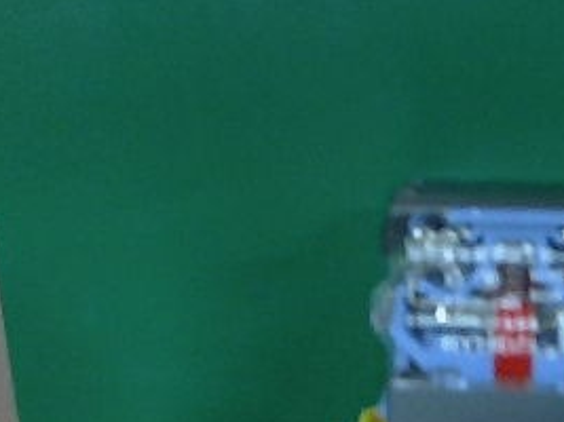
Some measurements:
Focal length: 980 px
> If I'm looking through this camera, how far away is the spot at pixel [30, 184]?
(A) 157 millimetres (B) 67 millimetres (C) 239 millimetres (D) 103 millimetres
(A) 157 millimetres
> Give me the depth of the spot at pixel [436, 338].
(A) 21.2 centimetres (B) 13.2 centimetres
(B) 13.2 centimetres
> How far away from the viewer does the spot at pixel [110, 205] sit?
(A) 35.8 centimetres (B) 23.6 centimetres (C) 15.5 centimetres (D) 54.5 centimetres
(C) 15.5 centimetres
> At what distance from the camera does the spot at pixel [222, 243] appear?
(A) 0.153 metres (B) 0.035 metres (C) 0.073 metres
(A) 0.153 metres
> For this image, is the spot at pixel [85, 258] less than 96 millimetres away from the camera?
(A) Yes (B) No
(B) No
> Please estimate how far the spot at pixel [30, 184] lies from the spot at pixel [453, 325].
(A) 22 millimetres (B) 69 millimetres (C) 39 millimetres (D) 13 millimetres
(B) 69 millimetres
